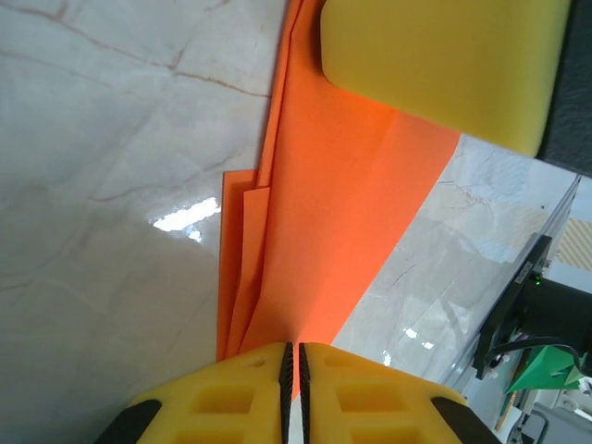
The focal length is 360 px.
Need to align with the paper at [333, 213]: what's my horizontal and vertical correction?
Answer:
Just 1.0 cm right and 3.5 cm up.
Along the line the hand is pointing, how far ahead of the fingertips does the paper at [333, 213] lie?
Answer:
About 1.4 cm.
